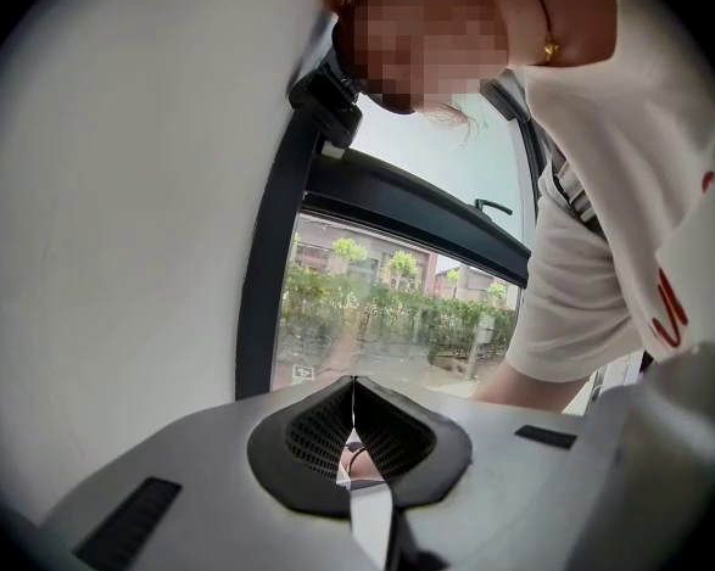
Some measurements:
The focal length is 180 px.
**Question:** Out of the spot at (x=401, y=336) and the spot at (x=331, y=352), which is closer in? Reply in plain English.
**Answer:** Of the spot at (x=331, y=352) and the spot at (x=401, y=336), the one nearer the lens is the spot at (x=331, y=352).

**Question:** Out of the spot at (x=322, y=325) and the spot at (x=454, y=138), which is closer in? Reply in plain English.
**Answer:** Of the spot at (x=454, y=138) and the spot at (x=322, y=325), the one nearer the lens is the spot at (x=322, y=325).

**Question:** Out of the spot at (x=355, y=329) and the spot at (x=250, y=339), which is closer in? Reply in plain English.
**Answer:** Of the spot at (x=250, y=339) and the spot at (x=355, y=329), the one nearer the lens is the spot at (x=250, y=339).

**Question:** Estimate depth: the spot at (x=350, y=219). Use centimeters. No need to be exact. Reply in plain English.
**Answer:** The spot at (x=350, y=219) is at a depth of 34 centimeters.

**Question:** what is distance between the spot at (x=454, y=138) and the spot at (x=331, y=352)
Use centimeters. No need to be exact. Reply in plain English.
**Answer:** Taking depth into account, the spot at (x=454, y=138) and the spot at (x=331, y=352) are 69 centimeters apart.

